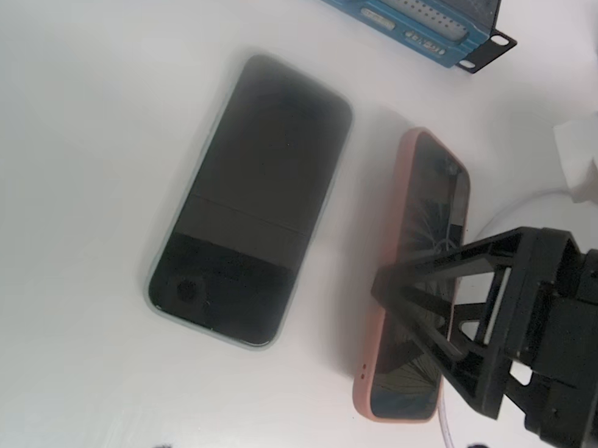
Q: depth from camera for the black phone at pixel (x=234, y=251)
A: 0.216 m
Q: Before I go further, how long is the black phone at pixel (x=234, y=251)?
A: 0.146 m
Q: Would the black phone at pixel (x=234, y=251) go between two walls 0.11 m apart? Reply YES or NO.
A: YES
